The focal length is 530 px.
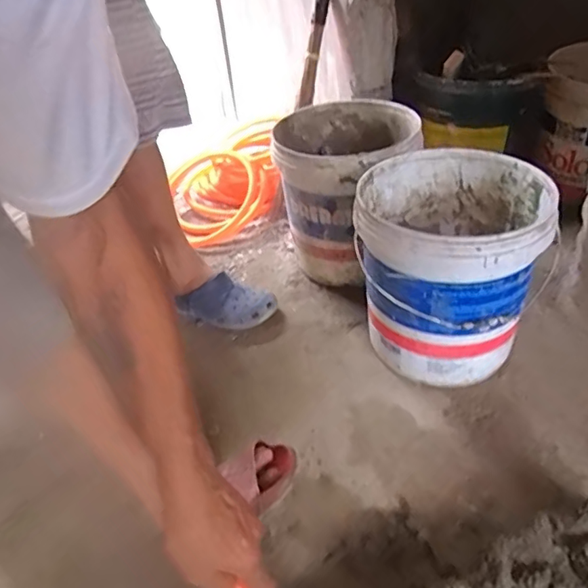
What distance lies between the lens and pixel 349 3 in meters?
1.232

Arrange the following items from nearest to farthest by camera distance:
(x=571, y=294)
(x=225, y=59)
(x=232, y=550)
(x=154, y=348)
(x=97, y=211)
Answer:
(x=97, y=211)
(x=154, y=348)
(x=232, y=550)
(x=571, y=294)
(x=225, y=59)

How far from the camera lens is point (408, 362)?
924 millimetres

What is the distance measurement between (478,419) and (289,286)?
1.739 ft

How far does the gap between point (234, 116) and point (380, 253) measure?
1.555 metres

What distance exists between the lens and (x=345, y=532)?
2.425 ft

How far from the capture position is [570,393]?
0.908m

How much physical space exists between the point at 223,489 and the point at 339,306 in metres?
0.722

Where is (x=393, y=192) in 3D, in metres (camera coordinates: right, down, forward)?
(0.185, -0.189, 0.979)

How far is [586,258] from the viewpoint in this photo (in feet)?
3.159

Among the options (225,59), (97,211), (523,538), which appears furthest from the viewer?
(225,59)

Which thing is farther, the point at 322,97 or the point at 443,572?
the point at 322,97

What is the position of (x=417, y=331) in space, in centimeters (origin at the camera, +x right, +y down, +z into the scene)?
(20.5, 6.2, 87.1)

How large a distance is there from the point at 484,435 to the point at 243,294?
1.775 ft

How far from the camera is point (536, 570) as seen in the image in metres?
0.625

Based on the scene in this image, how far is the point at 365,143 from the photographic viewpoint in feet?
4.073

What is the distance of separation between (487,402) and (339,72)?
3.044 feet

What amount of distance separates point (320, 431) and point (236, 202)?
2.924 ft

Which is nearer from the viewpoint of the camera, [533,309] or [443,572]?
[443,572]

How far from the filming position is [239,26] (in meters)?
1.826

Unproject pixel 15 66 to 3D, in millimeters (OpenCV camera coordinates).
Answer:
(-125, -102, 236)

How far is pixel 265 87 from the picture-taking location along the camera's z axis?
181.0 cm

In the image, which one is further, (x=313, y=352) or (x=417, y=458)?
(x=313, y=352)
